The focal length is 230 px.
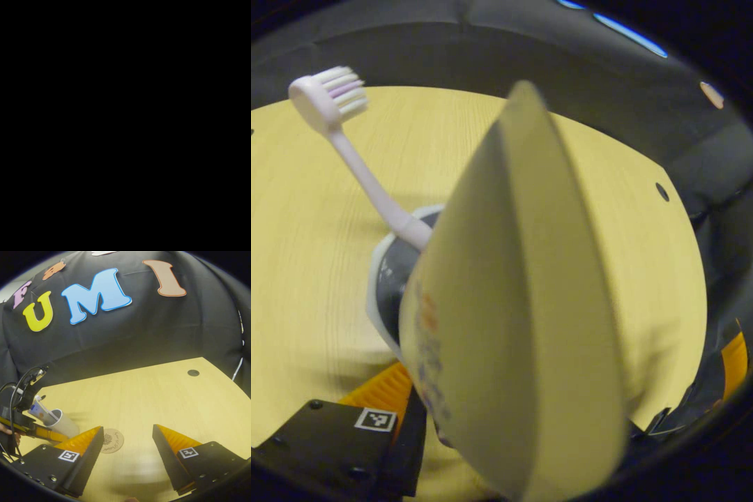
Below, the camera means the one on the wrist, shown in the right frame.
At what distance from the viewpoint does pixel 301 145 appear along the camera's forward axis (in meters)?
0.21

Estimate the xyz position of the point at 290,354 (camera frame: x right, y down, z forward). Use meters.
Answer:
(-0.225, 0.134, 0.136)

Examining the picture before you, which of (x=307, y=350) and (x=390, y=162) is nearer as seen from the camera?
(x=307, y=350)

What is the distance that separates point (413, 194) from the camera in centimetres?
24.8

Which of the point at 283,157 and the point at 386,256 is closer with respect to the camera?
the point at 386,256

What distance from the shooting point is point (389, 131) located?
26.9 centimetres

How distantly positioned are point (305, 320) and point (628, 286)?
44.4 cm

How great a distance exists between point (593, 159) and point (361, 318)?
480mm

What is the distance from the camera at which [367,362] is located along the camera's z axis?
0.17m

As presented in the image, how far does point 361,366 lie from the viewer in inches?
6.55

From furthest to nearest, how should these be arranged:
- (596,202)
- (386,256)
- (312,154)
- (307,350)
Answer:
(596,202) → (312,154) → (307,350) → (386,256)

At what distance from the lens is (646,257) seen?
0.36 m

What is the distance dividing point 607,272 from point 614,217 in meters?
0.12

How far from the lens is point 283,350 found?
13.3 centimetres

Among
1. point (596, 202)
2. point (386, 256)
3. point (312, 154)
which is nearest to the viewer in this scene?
point (386, 256)

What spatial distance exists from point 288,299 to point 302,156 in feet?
0.81

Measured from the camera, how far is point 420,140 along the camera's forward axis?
0.918 ft

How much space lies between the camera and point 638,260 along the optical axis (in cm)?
34.4

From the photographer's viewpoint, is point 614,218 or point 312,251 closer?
point 312,251

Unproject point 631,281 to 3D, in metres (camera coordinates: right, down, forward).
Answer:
(0.217, 0.053, 0.322)

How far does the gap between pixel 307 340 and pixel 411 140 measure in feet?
1.10

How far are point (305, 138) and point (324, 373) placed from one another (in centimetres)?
41.1

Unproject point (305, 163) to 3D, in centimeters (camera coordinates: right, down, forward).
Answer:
(-27.8, -15.4, 20.7)
